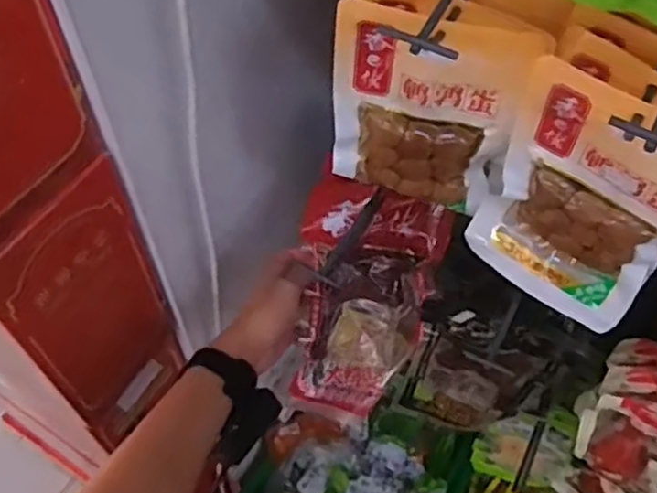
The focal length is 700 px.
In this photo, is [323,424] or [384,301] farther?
[323,424]

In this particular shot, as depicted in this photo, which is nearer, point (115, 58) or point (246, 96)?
point (115, 58)

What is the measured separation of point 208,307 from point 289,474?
572mm

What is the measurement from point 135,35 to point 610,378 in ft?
1.550

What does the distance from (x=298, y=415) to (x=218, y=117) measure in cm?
72.8

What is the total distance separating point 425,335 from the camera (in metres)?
0.663

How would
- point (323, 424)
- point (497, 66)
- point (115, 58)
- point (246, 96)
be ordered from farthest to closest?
point (323, 424) → point (246, 96) → point (115, 58) → point (497, 66)

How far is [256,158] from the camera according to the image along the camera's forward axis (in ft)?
2.389

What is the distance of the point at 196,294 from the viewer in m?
0.744

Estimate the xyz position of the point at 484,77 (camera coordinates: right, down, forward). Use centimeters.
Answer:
(9.5, -10.3, 41.9)

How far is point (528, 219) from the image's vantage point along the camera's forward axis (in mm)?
475

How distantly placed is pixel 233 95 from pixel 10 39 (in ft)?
0.844

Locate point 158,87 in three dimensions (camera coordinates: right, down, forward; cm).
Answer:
(-12.6, -11.9, 52.8)

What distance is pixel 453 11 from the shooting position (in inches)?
16.01

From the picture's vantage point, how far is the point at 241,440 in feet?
1.974

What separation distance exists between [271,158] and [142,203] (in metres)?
0.183

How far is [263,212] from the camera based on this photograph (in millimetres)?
780

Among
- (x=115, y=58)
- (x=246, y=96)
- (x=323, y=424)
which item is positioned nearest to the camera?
(x=115, y=58)

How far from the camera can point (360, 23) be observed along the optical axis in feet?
1.335

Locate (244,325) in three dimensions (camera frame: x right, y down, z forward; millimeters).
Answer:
(-71, 67, 606)

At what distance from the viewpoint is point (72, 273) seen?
1.824 feet

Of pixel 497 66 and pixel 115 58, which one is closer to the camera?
pixel 497 66

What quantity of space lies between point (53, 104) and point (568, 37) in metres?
0.323
